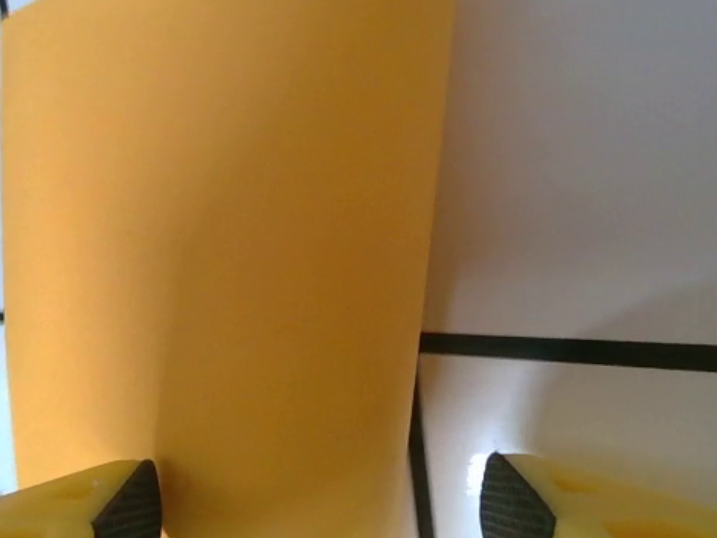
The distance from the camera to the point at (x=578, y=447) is 9.8 cm.
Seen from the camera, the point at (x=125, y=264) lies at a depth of 10.2 cm.
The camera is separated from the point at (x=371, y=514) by 10.5 cm.
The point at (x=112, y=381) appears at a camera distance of 10.7 cm.
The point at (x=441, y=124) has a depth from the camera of 9.2 cm.
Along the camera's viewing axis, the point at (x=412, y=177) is 9.2 cm out.
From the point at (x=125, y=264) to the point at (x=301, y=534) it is 5.5 cm.
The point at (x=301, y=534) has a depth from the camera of 10.2 cm.
